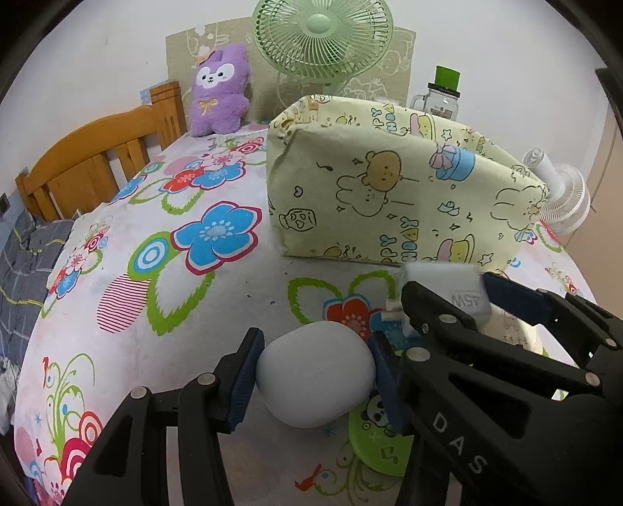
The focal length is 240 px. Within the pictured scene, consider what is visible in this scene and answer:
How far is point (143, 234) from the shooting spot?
196 mm

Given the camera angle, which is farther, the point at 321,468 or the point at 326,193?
the point at 326,193

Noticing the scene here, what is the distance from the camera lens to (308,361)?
0.094 m

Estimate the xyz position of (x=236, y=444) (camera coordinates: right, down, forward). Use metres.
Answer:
(-0.039, 0.087, 0.094)

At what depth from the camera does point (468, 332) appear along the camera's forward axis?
67mm

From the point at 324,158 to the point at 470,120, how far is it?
68.0 cm

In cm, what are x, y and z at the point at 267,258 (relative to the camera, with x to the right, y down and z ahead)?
(-3.5, -1.0, 17.8)

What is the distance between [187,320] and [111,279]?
0.336 feet

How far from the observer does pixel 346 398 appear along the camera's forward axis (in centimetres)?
8.9

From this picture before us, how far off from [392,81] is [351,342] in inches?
23.98

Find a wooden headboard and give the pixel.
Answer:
[97,155]

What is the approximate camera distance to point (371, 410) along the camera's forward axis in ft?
0.333

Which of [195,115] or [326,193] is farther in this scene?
[195,115]

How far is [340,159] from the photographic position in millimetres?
110

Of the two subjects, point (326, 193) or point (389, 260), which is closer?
point (326, 193)

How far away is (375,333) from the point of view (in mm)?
104

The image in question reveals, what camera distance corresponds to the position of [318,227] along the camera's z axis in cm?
14.9

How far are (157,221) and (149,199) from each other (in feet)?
0.216
